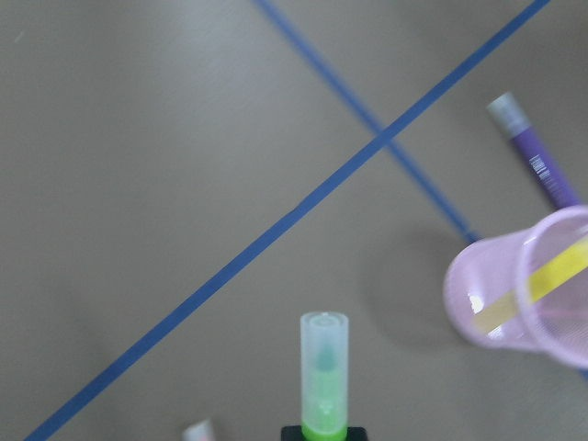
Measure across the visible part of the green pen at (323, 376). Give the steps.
Actual span ≈ 1.6 cm
Edges: (301, 376), (347, 376)
Apparent span = 347 - 301 = 46 px
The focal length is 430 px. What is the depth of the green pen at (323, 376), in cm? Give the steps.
Distance = focal length · actual span / apparent span = 430 · 1.6 / 46 = 15.0 cm
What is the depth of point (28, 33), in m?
0.34
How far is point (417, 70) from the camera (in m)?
0.37
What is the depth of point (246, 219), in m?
0.33
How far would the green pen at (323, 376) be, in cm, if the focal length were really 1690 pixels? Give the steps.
Distance = focal length · actual span / apparent span = 1690 · 1.6 / 46 = 58.8 cm
